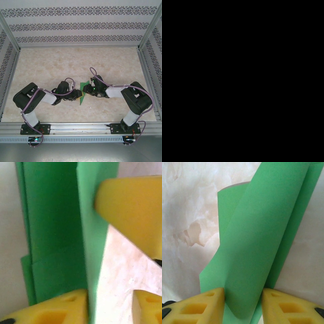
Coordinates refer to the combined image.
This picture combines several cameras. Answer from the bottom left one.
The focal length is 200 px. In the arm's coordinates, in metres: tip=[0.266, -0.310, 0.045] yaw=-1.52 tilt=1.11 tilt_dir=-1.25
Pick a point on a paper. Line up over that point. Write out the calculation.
Paper: pixel (52, 179)
Going straight down, the gripper lands at: (64, 285)
Error right in the image ~ -0.004 m
Error up in the image ~ 0.055 m
Image right, in the arm's axes = (cos(yaw), sin(yaw)) = (cos(-1.52), sin(-1.52)) = (0.051, -0.999)
Image up, in the arm's axes = (-sin(yaw), cos(yaw)) = (0.999, 0.051)
Move = error right * image right + error up * image up = -0.004 * (0.051, -0.999) + 0.055 * (0.999, 0.051) = (0.055, 0.007) m
Goal = tip + move = (0.266, -0.310) + (0.055, 0.007) = (0.321, -0.303) m
Distance to move = sqrt(0.055**2 + 0.007**2) = 0.055 m
Lined up to begin with (within 0.02 m)? 0.055 >= 0.02, so no
